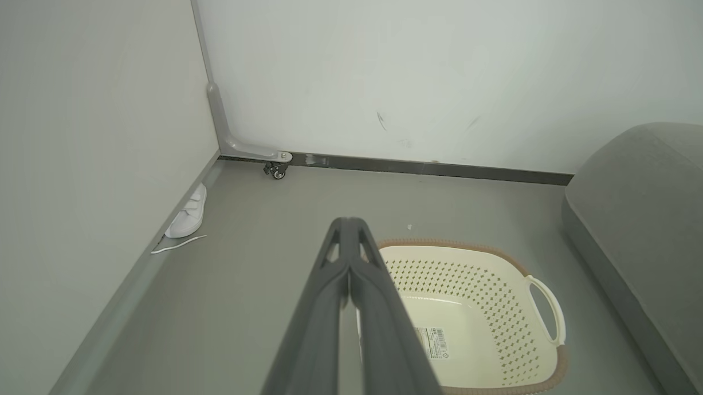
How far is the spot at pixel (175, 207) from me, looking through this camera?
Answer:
The range from the camera to the spot at pixel (175, 207) is 58.9 centimeters.
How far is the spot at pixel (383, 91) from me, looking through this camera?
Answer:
The range from the camera to the spot at pixel (383, 91) is 70.7 centimeters.
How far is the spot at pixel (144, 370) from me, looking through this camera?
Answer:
The range from the camera to the spot at pixel (144, 370) is 44.4 centimeters.
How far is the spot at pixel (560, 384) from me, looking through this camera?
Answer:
The range from the camera to the spot at pixel (560, 384) is 47.1 centimeters.
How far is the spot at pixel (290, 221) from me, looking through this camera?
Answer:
The range from the camera to the spot at pixel (290, 221) is 70.1 centimeters.
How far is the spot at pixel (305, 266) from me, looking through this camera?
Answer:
The range from the camera to the spot at pixel (305, 266) is 61.1 centimeters.
